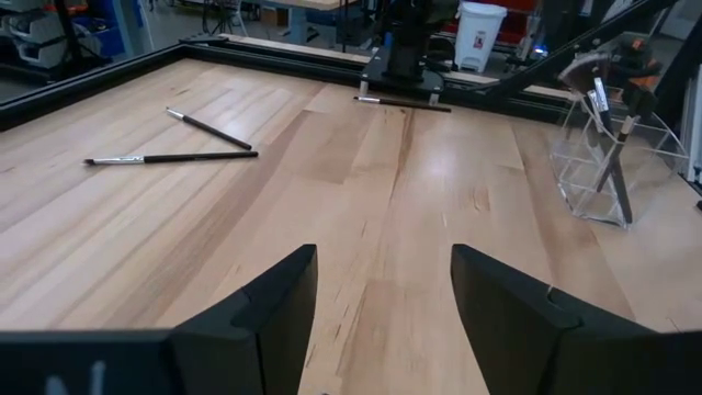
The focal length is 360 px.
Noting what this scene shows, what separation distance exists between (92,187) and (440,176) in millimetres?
314

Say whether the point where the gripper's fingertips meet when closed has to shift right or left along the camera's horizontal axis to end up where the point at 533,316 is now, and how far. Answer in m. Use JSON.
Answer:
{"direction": "right", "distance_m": 0.023}

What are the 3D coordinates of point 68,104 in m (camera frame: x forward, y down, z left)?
(0.401, -0.110, 0.326)

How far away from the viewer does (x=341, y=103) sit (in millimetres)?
491

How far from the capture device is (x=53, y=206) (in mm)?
269

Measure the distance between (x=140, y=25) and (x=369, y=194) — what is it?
2803mm

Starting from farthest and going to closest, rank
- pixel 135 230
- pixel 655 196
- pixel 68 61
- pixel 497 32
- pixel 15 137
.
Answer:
pixel 497 32 > pixel 68 61 > pixel 655 196 > pixel 15 137 > pixel 135 230

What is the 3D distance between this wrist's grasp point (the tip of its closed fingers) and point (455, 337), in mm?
134

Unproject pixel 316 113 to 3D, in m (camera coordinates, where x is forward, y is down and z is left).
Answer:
(0.455, -0.112, 0.048)

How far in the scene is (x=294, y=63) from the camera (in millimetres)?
562

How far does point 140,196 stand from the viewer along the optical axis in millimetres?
288

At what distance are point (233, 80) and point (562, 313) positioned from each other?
539mm

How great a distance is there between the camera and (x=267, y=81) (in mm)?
528

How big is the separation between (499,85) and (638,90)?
28.9 cm

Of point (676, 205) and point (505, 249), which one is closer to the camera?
point (505, 249)

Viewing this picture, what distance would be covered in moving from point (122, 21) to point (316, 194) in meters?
2.69

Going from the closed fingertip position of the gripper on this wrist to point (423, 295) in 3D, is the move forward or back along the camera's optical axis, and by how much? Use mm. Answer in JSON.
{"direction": "forward", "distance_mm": 129}

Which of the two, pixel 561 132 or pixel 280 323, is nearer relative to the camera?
pixel 280 323

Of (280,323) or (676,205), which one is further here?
(676,205)

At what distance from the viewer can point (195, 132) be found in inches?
15.07

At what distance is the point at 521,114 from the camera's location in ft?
1.70

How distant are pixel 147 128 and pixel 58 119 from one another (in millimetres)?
95

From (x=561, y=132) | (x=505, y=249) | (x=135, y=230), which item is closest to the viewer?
(x=135, y=230)

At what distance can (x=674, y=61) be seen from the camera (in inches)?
17.69

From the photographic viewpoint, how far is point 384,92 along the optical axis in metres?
0.54

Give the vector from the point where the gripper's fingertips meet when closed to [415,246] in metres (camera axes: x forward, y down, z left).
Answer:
(0.167, 0.016, -0.037)

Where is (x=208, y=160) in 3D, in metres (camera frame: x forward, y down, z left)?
(0.342, -0.039, 0.140)
